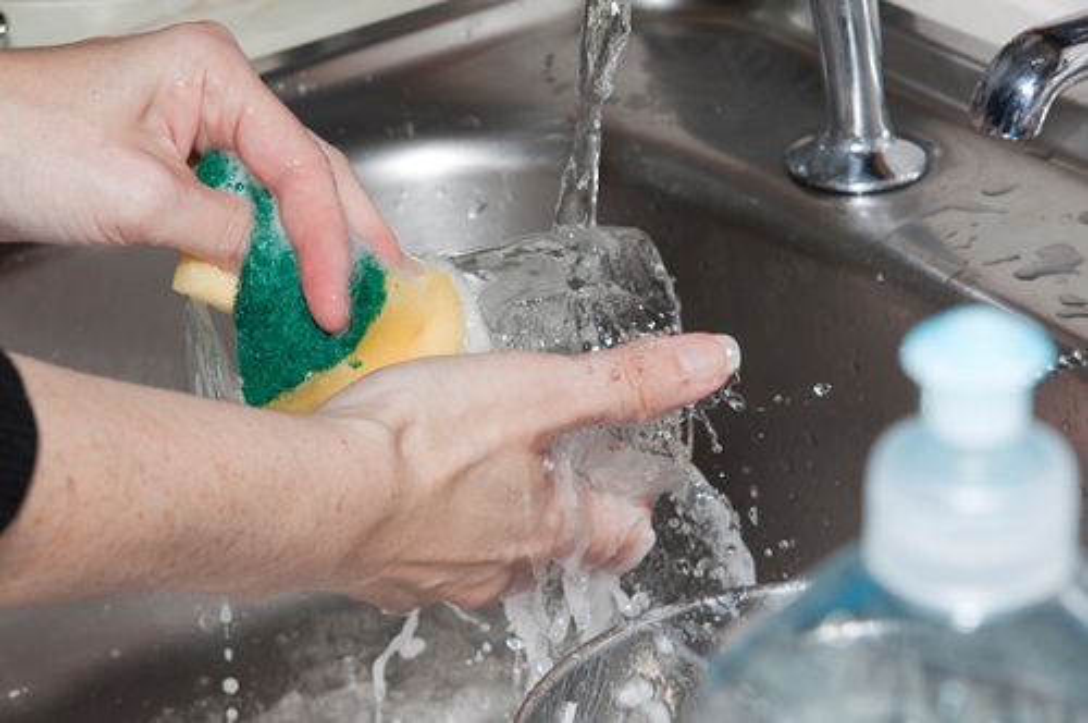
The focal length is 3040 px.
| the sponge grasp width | 2.2in |
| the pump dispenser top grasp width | 1.7in |
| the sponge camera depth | 37.2in |
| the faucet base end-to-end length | 2.1in |
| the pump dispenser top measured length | 2.5in |
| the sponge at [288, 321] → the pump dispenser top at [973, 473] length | 14.6in |
